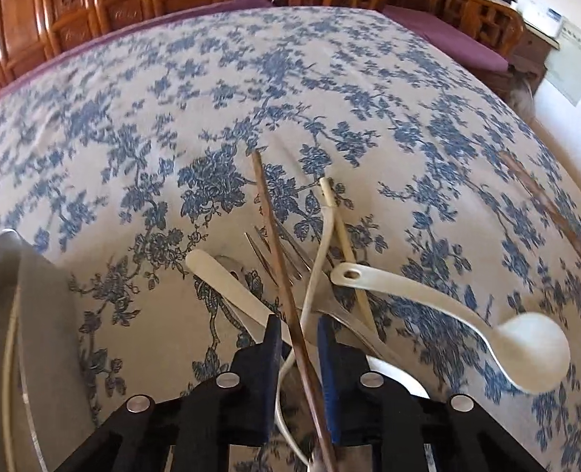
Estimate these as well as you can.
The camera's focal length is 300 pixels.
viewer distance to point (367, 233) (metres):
0.186
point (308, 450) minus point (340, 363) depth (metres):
0.034
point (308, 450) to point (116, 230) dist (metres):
0.182
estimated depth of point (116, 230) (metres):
0.181
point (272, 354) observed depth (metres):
0.092
